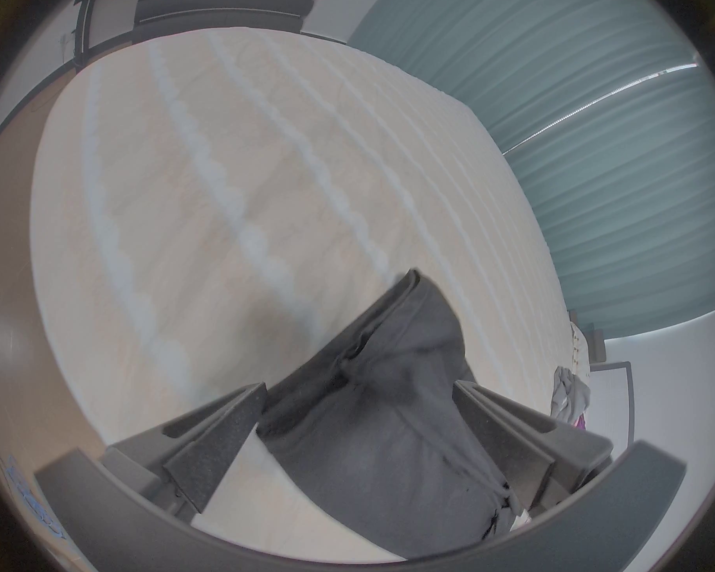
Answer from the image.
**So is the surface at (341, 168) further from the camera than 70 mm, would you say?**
yes

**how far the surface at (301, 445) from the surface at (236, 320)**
distance from the surface at (301, 445) to the surface at (236, 320) is roughly 83 mm

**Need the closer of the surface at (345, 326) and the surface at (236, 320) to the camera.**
Between the surface at (236, 320) and the surface at (345, 326), the nearer to the camera turns out to be the surface at (236, 320).

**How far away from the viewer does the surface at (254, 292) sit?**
In camera coordinates, the surface at (254, 292) has a depth of 111 mm.

